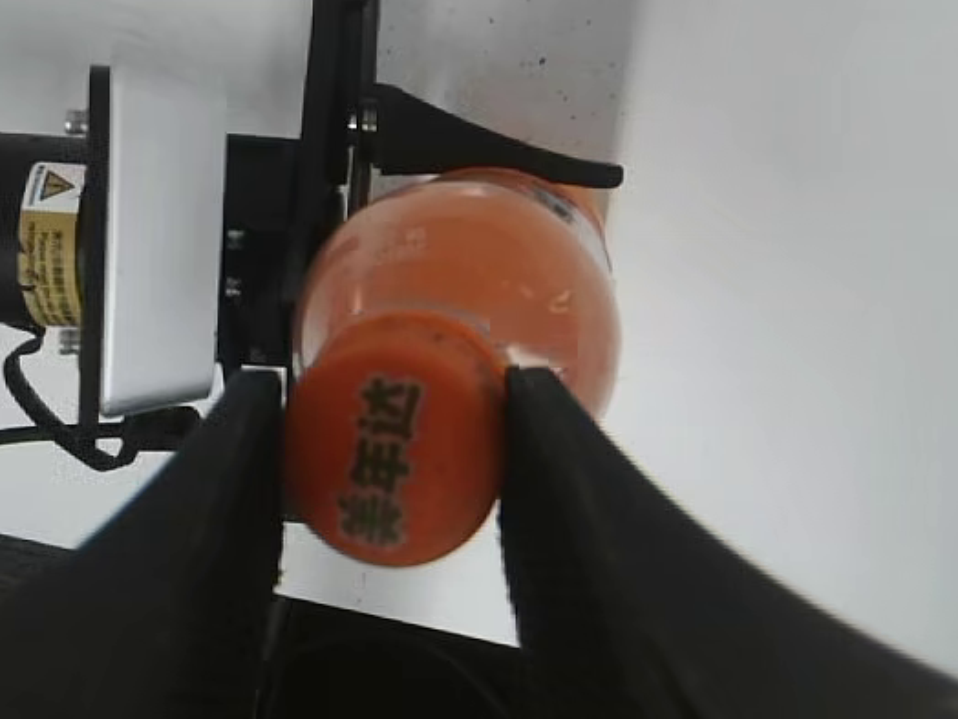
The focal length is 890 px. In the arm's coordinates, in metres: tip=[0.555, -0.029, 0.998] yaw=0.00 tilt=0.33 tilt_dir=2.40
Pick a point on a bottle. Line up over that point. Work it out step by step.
Bottle: pixel (468, 275)
Spot straight below the gripper: (397, 436)
Gap right in the picture ~ 0.006 m
Gap up in the picture ~ 0.016 m
Picture right, in the arm's axes = (cos(yaw), sin(yaw)) = (cos(0.00), sin(0.00)) = (1.000, 0.000)
Picture up, in the arm's axes = (-sin(yaw), cos(yaw)) = (0.000, 1.000)
Move = gap right * picture right + gap up * picture up = 0.006 * (1.000, 0.000) + 0.016 * (0.000, 1.000) = (0.006, 0.016) m
New position = tip + move = (0.555, -0.029) + (0.006, 0.016) = (0.561, -0.013) m
Distance to move = sqrt(0.006**2 + 0.016**2) = 0.017 m
Lined up already (within 0.02 m)? 0.017 < 0.02, so yes
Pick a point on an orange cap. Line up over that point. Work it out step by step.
Orange cap: pixel (395, 412)
Spot straight below the gripper: (397, 436)
Gap right in the picture ~ 0.003 m
Gap up in the picture ~ 0.009 m
Picture right, in the arm's axes = (cos(yaw), sin(yaw)) = (cos(0.00), sin(0.00)) = (1.000, 0.000)
Picture up, in the arm's axes = (-sin(yaw), cos(yaw)) = (0.000, 1.000)
Move = gap right * picture right + gap up * picture up = 0.003 * (1.000, 0.000) + 0.009 * (0.000, 1.000) = (0.003, 0.009) m
New position = tip + move = (0.555, -0.029) + (0.003, 0.009) = (0.558, -0.020) m
Distance to move = sqrt(0.003**2 + 0.009**2) = 0.009 m
Lined up already (within 0.02 m)? 0.009 < 0.02, so yes
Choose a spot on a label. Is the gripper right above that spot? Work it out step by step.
Label: pixel (46, 262)
Spot straight below the gripper: (397, 436)
Gap right in the picture ~ -0.111 m
Gap up in the picture ~ -0.001 m
Picture right, in the arm's axes = (cos(yaw), sin(yaw)) = (cos(0.00), sin(0.00)) = (1.000, 0.000)
Picture up, in the arm's axes = (-sin(yaw), cos(yaw)) = (0.000, 1.000)
Move = gap right * picture right + gap up * picture up = -0.111 * (1.000, 0.000) + (-0.001) * (0.000, 1.000) = (-0.111, -0.001) m
New position = tip + move = (0.555, -0.029) + (-0.111, -0.001) = (0.444, -0.030) m
Distance to move = sqrt((-0.111)**2 + (-0.001)**2) = 0.111 m
Lined up (within 0.02 m)? 0.111 >= 0.02, so no
